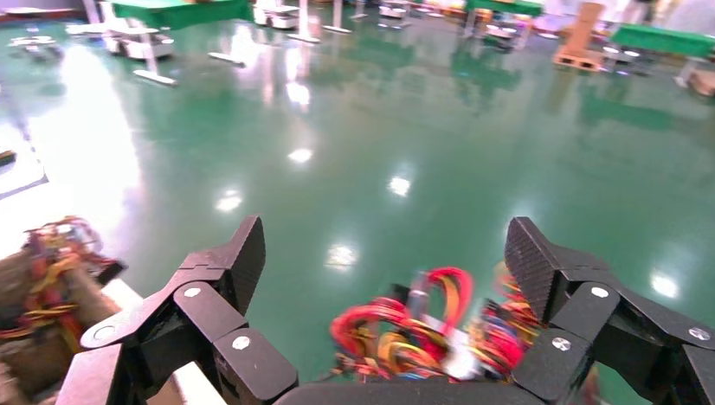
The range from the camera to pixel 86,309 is 43.2 cm.
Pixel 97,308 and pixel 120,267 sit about 12.6 cm from each other.
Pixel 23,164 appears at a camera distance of 149.1 cm.
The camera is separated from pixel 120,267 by 53.9 cm.
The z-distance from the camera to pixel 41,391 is 42.3 cm.
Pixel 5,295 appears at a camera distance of 45.5 cm.
